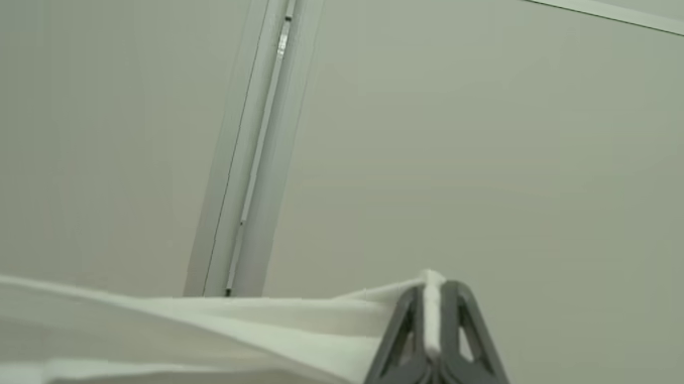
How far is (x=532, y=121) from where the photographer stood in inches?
20.29

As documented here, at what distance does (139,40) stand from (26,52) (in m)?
0.117

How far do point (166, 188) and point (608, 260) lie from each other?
0.458 metres

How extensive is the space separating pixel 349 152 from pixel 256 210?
0.366ft

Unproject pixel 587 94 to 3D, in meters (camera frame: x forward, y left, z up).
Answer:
(0.511, -0.260, 0.107)

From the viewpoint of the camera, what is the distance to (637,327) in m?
0.455

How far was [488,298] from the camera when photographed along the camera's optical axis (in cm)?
48.6

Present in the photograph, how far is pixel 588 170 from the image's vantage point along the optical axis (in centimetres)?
49.5

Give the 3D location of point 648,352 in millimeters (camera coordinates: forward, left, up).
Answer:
(448, -308, -160)

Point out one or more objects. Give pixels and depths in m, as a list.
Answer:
- grey upright post (275, 86): 0.561 m

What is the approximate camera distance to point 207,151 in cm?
55.2

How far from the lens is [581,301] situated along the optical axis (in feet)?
1.540

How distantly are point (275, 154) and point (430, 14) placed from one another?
0.733ft

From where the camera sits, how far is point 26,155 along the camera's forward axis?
0.570 m

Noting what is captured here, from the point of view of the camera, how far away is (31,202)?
0.558 metres
